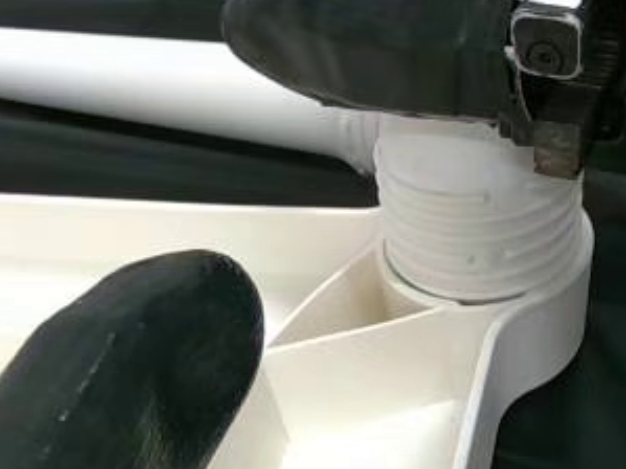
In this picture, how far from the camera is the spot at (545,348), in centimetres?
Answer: Around 22.2 cm.
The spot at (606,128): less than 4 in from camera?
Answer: no
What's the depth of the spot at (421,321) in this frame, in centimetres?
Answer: 21.4 cm or so.
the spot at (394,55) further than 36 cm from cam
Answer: no
